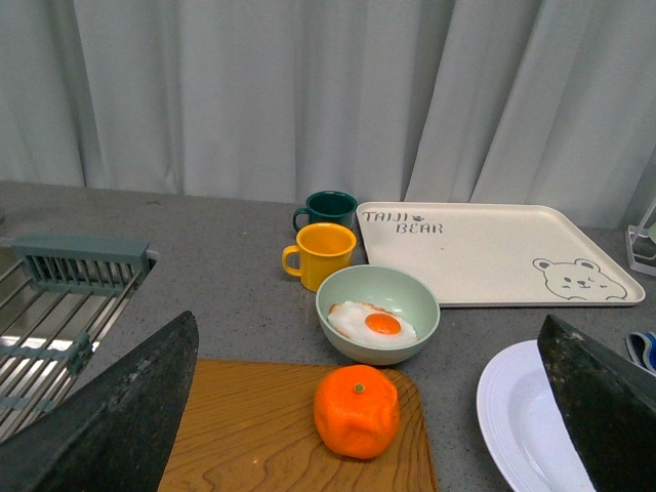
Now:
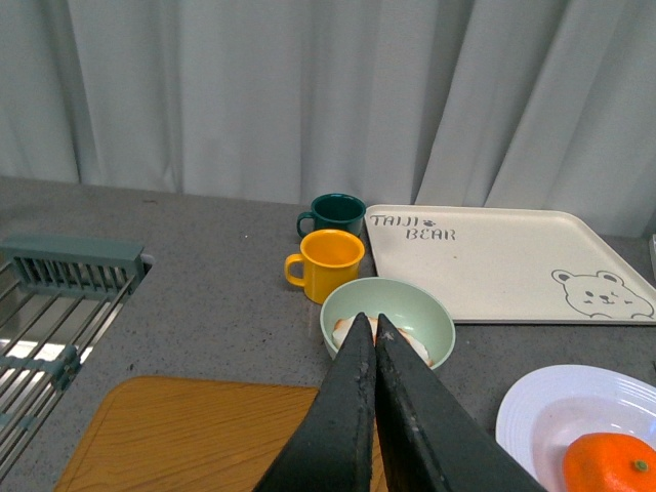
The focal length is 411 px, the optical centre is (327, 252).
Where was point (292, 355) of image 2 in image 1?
[290, 337]
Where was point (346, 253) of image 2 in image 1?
[339, 244]
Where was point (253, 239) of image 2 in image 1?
[252, 235]
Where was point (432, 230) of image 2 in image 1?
[420, 224]
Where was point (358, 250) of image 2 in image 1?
[350, 241]
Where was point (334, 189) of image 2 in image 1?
[327, 187]
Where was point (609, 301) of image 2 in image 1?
[585, 286]
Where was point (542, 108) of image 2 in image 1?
[520, 108]
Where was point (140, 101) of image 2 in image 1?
[143, 108]
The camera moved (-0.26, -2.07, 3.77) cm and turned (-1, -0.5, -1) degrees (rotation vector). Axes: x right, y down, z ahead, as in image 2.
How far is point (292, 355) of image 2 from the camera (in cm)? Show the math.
Match in image 1: (290, 337)
Lens distortion: small
With the camera's turn undone = (290, 337) rotated by (1, 0.5, 1) degrees = (292, 329)
Parallax in y = 329 − 355 = -26 px
Pixels from centre = 329 − 252 = 77 px
Depth = (focal length × move down − pixels from centre × move ahead) ÷ parallax = (411 × (-2.07) − 77 × 3.77) ÷ (-26) = (-850.77 − 290.29) ÷ (-26) = -1141.06 ÷ (-26) = 43.9 cm
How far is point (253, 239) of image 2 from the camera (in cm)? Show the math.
Match in image 1: (252, 235)
Lens distortion: small
With the camera's turn undone = (252, 235) rotated by (1, 0.5, 1) degrees = (256, 227)
Parallax in y = 227 − 239 = -12 px
Pixels from centre = 227 − 252 = -25 px
Depth = (focal length × move down − pixels from centre × move ahead) ÷ parallax = (411 × (-2.07) − (-25) × 3.77) ÷ (-12) = (-850.77 − (-94.25)) ÷ (-12) = -756.52 ÷ (-12) = 63.0 cm
